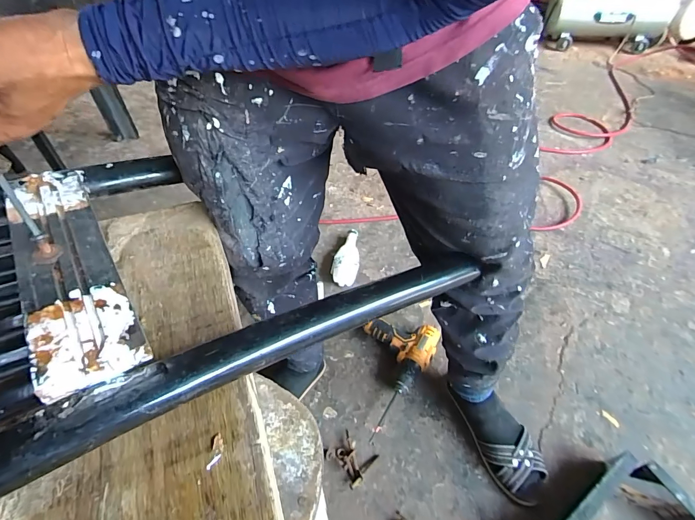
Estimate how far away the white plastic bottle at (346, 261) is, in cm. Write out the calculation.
Opposite edges: (353, 229), (341, 287)
Actual size ≈ 18.1 cm
Size in the image = √((353 − 341)² + (287 − 229)²) = 59 px
Focal length ≈ 370 px
Depth = focal length × actual size ÷ size in the image = 370 × 18.1 ÷ 59 = 113.5 cm
